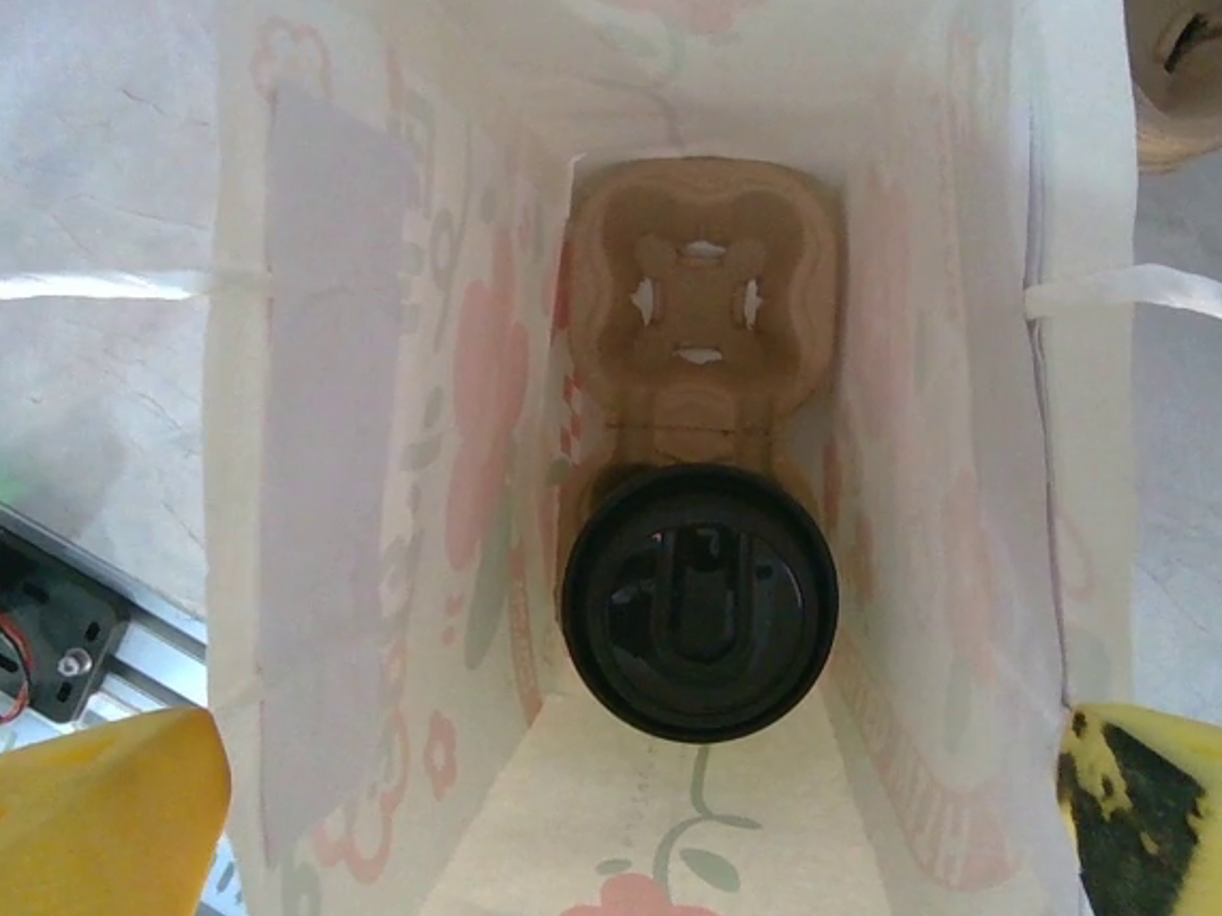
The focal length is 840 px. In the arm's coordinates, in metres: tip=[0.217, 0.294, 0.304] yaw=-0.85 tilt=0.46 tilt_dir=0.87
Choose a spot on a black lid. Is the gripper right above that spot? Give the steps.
Black lid: pixel (700, 602)
Where the gripper would land: (677, 545)
Error right in the picture ≈ 0.007 m
Error up in the picture ≈ -0.017 m
Picture right, in the arm's axes = (cos(yaw), sin(yaw)) = (cos(-0.85), sin(-0.85)) = (0.660, -0.751)
Picture up, in the arm's axes = (-sin(yaw), cos(yaw)) = (0.751, 0.660)
Move = error right * picture right + error up * picture up = 0.007 * (0.660, -0.751) + (-0.017) * (0.751, 0.660) = (-0.008, -0.016) m
Target = tip + move = (0.217, 0.294) + (-0.008, -0.016) = (0.209, 0.278) m
Distance to move = sqrt((-0.008)^2 + (-0.016)^2) = 0.018 m
Lined up (within 0.02 m)? 0.018 < 0.02, so yes
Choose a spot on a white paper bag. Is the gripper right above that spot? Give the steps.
White paper bag: pixel (467, 814)
Where the gripper would land: (677, 545)
Error right in the picture ≈ -0.057 m
Error up in the picture ≈ -0.067 m
Picture right, in the arm's axes = (cos(yaw), sin(yaw)) = (cos(-0.85), sin(-0.85)) = (0.660, -0.751)
Picture up, in the arm's axes = (-sin(yaw), cos(yaw)) = (0.751, 0.660)
Move = error right * picture right + error up * picture up = -0.057 * (0.660, -0.751) + (-0.067) * (0.751, 0.660) = (-0.088, -0.001) m
Target = tip + move = (0.217, 0.294) + (-0.088, -0.001) = (0.129, 0.293) m
Distance to move = sqrt((-0.088)^2 + (-0.001)^2) = 0.088 m
Lined up (within 0.02 m)? 0.088 >= 0.02, so no
